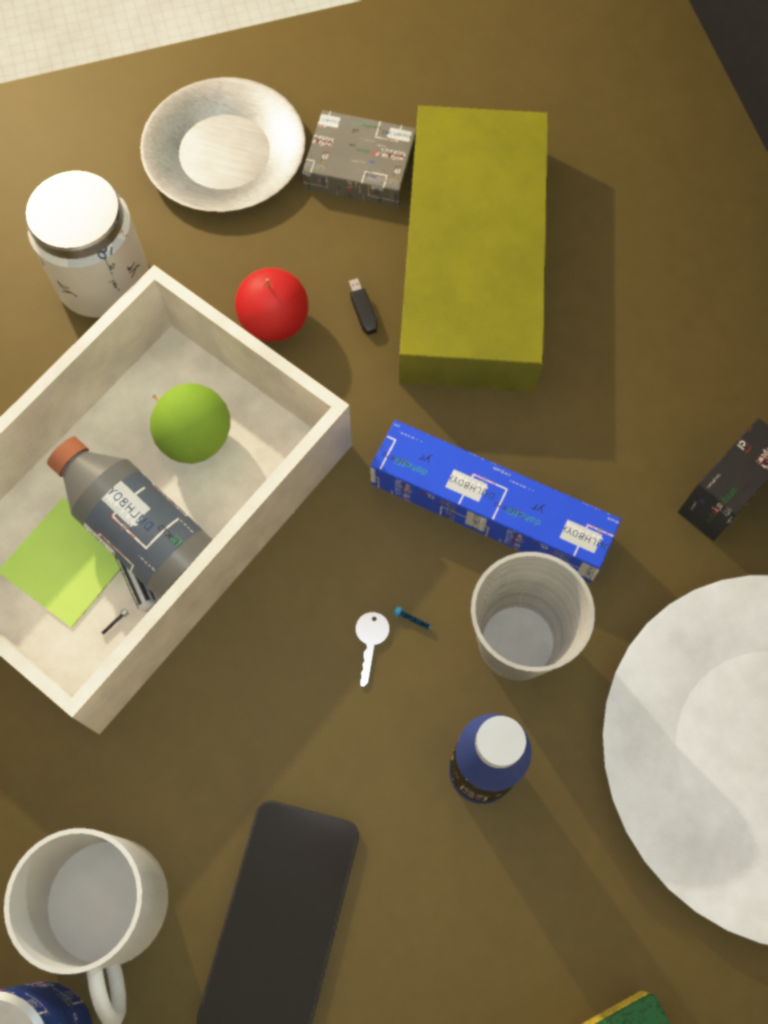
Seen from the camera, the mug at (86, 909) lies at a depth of 756 millimetres.
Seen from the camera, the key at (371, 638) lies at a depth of 825 millimetres.
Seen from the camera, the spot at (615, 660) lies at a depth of 822 millimetres.
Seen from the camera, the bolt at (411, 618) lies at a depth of 828 millimetres.
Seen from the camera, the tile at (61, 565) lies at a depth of 844 millimetres.
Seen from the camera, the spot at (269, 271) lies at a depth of 883 millimetres.
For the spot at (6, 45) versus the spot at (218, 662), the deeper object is the spot at (6, 45).
